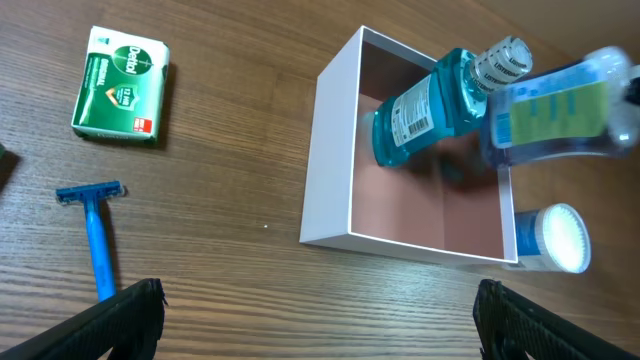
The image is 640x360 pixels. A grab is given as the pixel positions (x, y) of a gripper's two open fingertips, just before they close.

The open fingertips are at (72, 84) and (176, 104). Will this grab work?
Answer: Yes

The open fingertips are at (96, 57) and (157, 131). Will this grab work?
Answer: No

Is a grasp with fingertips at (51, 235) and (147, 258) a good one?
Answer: Yes

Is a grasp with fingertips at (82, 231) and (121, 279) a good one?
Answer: No

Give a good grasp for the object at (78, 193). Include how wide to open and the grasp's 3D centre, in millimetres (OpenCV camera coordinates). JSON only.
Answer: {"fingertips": [[71, 246], [123, 226]], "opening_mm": 34, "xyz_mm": [-166, 41, 240]}

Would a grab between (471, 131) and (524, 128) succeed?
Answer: No

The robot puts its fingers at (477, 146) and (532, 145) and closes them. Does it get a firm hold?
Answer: No

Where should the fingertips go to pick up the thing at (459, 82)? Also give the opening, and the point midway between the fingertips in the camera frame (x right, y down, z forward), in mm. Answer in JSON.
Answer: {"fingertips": [[469, 38], [491, 108]], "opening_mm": 62, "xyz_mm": [127, -86, 257]}

